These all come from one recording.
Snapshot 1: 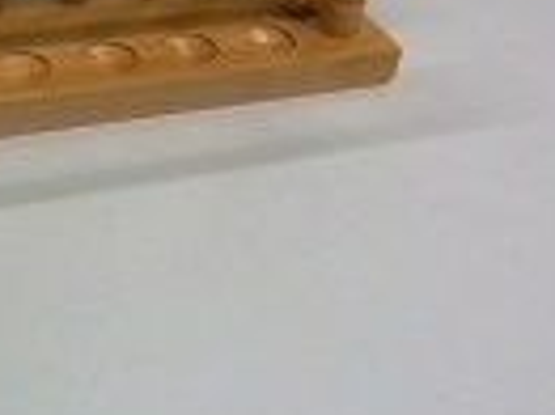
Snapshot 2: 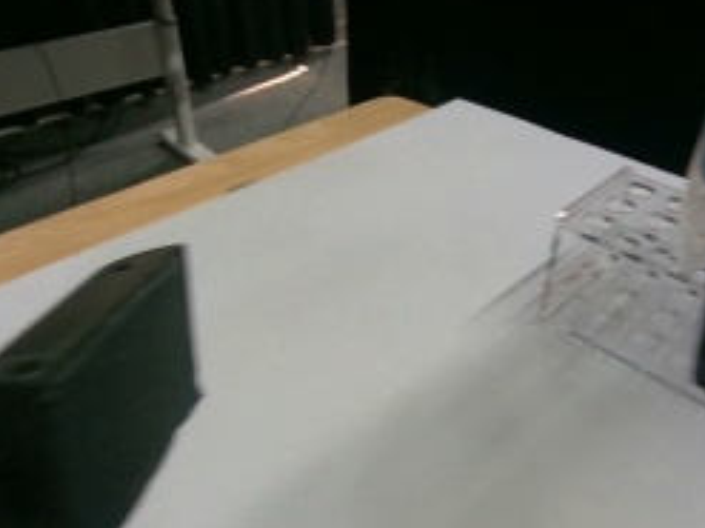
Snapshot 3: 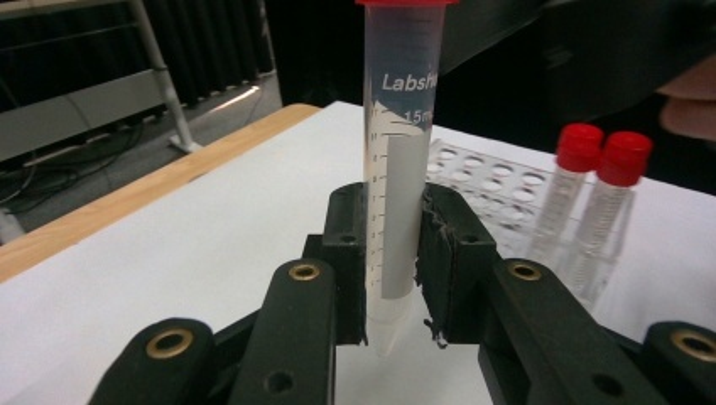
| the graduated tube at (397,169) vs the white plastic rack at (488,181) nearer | The graduated tube. |
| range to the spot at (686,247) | 30.9 cm. |
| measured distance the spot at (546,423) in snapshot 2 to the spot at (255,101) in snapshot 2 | 211.2 cm. |
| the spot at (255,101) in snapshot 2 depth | 225.3 cm. |
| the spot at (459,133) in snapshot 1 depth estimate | 33.3 cm. |
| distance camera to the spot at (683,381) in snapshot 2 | 31.1 cm. |
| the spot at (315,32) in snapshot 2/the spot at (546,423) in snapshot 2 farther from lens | The spot at (315,32) in snapshot 2. |
